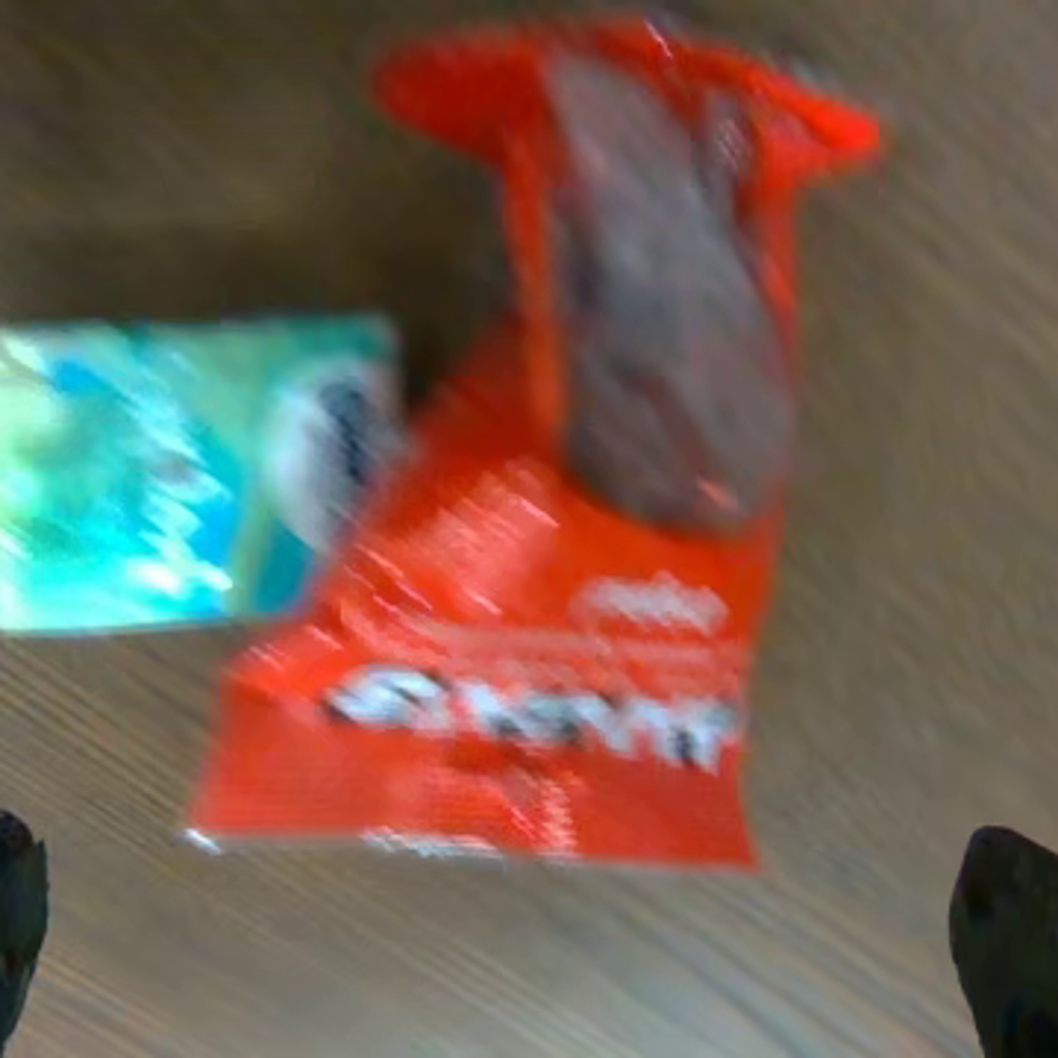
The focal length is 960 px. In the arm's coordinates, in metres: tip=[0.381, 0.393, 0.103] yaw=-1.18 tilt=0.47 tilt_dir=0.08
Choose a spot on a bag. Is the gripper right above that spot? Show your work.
Bag: at (492, 706)
Spot straight below the gripper: (435, 741)
Error right in the image ≈ 0.010 m
Error up in the image ≈ 0.006 m
Image right, in the arm's axes = (cos(yaw), sin(yaw)) = (cos(-1.18), sin(-1.18)) = (0.381, -0.925)
Image up, in the arm's axes = (-sin(yaw), cos(yaw)) = (0.925, 0.381)
Move = error right * image right + error up * image up = 0.010 * (0.381, -0.925) + 0.006 * (0.925, 0.381) = (0.009, -0.007) m
New position = tip + move = (0.381, 0.393) + (0.009, -0.007) = (0.390, 0.386) m
Length of the move = sqrt(0.009^2 + (-0.007)^2) = 0.011 m
Lined up (within 0.02 m)? 0.011 < 0.02, so yes
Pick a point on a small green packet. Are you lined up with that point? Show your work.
Small green packet: at (186, 442)
Spot straight below the gripper: (435, 741)
Error right in the image ≈ -0.043 m
Error up in the image ≈ 0.050 m
Image right, in the arm's axes = (cos(yaw), sin(yaw)) = (cos(-1.18), sin(-1.18)) = (0.381, -0.925)
Image up, in the arm's axes = (-sin(yaw), cos(yaw)) = (0.925, 0.381)
Move = error right * image right + error up * image up = -0.043 * (0.381, -0.925) + 0.050 * (0.925, 0.381) = (0.030, 0.059) m
New position = tip + move = (0.381, 0.393) + (0.030, 0.059) = (0.411, 0.452) m
Length of the move = sqrt(0.030^2 + 0.059^2) = 0.066 m
Lined up (within 0.02 m)? 0.066 >= 0.02, so no
